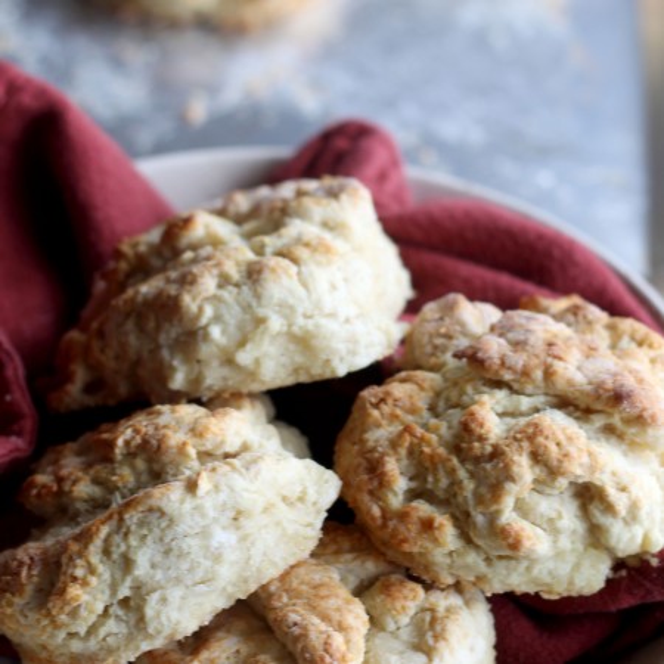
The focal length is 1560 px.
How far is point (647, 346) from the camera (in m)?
0.314
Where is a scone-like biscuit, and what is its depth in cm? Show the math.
Pixel: (239, 298)
Opposite edges: (59, 360), (396, 248)
Apparent span = √((396 − 59)² + (360 − 248)²) = 355 px
Real span ≈ 7.0 cm
Depth = focal length × real span ÷ apparent span = 1560 × 7.0 ÷ 355 = 30.8 cm
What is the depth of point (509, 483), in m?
0.280
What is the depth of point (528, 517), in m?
0.282
